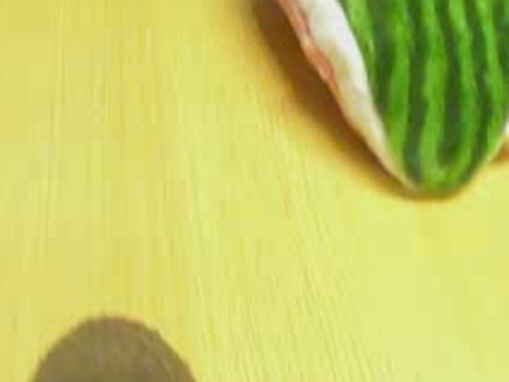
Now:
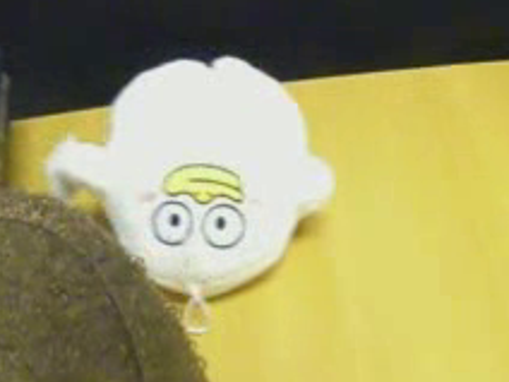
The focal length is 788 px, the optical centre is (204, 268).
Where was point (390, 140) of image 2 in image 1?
[66, 7]
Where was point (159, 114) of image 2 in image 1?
out of view
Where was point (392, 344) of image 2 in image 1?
out of view
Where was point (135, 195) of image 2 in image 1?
out of view
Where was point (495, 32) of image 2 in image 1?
out of view
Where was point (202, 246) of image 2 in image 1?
out of view
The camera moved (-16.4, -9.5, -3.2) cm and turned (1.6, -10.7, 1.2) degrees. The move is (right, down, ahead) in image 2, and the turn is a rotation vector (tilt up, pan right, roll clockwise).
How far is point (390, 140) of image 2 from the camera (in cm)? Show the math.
Match in image 1: (66, 7)
Lens distortion: too large to triangulate
Estimated depth ≈ 65.5 cm
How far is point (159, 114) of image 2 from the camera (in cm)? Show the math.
Match in image 1: out of view, so can't triangulate
Estimated depth ≈ 54.3 cm
